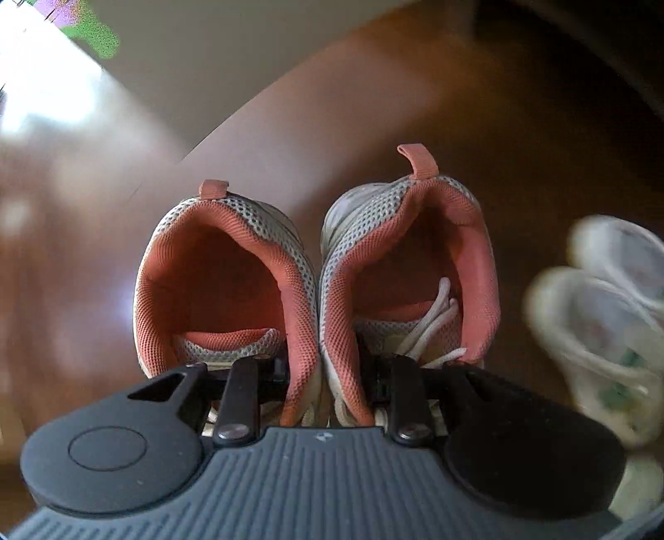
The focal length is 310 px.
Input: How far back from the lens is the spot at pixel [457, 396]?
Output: The spot at pixel [457, 396] sits about 6.6 cm away.
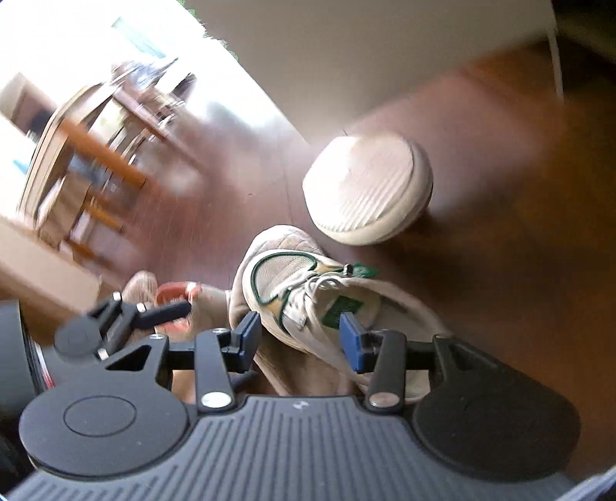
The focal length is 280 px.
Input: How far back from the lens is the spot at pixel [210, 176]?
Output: The spot at pixel [210, 176] sits about 79.4 cm away.
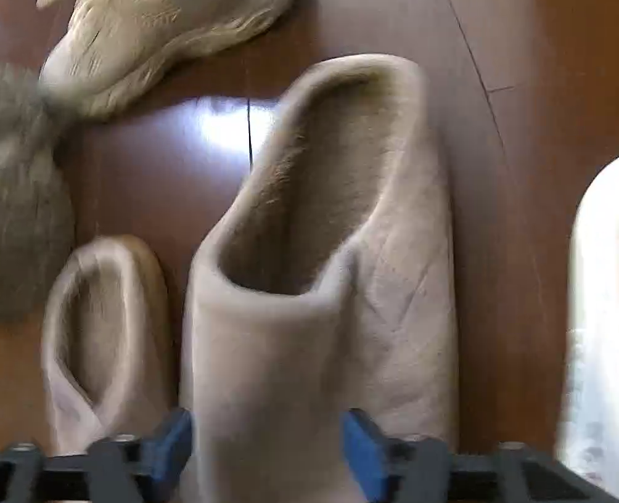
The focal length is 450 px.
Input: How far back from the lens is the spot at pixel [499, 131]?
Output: The spot at pixel [499, 131] sits about 24.3 cm away.
